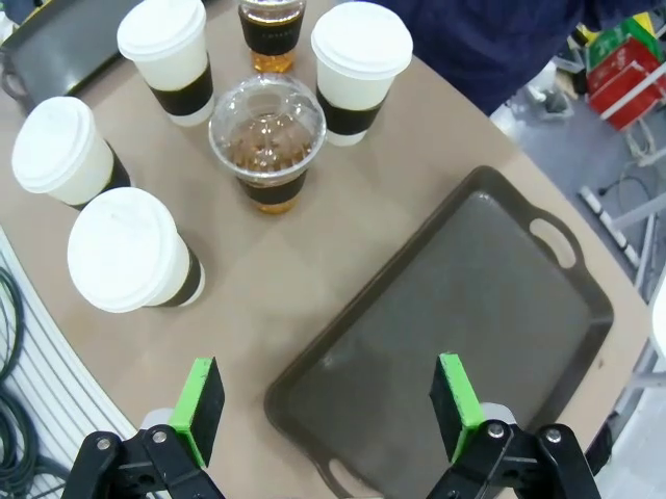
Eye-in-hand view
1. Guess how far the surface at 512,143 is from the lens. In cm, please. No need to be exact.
approximately 48 cm
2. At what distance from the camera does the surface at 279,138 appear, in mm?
approximately 263 mm
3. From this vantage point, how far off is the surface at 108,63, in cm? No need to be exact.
approximately 43 cm
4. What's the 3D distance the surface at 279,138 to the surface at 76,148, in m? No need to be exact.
approximately 0.14 m
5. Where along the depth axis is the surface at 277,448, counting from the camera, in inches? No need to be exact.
approximately 14 in
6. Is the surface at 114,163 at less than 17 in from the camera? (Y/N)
Y
